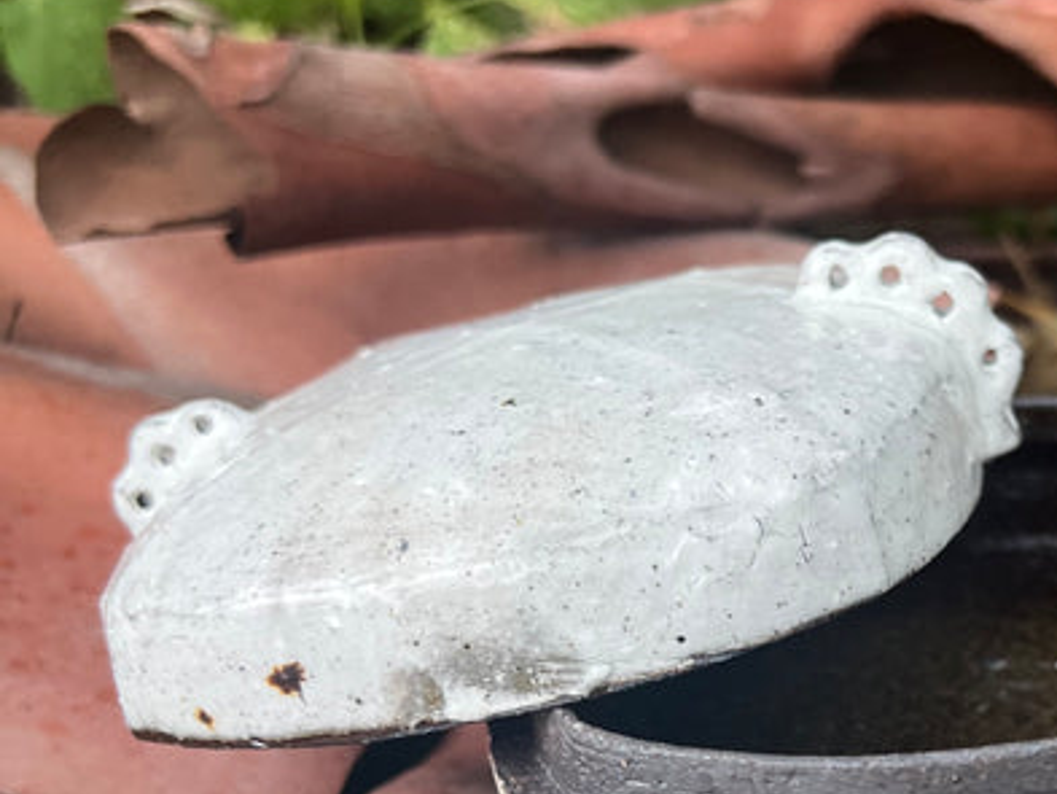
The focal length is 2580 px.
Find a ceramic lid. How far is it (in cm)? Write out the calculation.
Position in the image: (555, 501)
Opposite edges: (111, 631), (1015, 364)
Size in the image = sqrt((1015 - 111)^2 + (631 - 364)^2) = 943 px
Physical size ≈ 10.9 cm
Depth = focal length * physical size / size in the image = 2580 * 10.9 / 943 = 29.8 cm
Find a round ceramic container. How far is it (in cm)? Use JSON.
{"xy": [1018, 749], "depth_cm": 28.3}
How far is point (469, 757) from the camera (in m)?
0.38
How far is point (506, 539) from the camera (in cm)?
28.9
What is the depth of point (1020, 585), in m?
0.38
